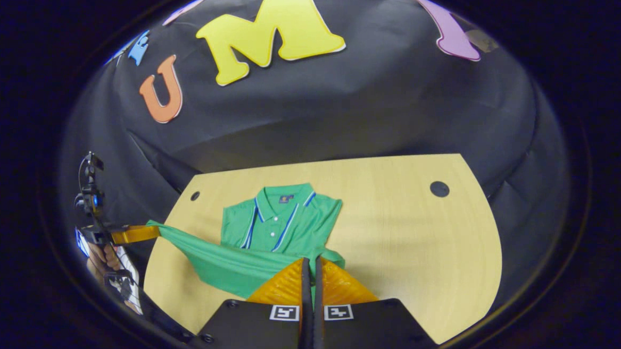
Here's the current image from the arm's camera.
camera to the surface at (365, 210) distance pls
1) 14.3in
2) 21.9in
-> 1
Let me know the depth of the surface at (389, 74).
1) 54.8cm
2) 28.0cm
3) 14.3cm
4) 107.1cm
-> 2
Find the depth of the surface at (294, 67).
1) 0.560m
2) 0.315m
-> 2
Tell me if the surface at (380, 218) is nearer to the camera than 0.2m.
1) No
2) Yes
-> 1
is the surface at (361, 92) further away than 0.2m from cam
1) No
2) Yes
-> 2
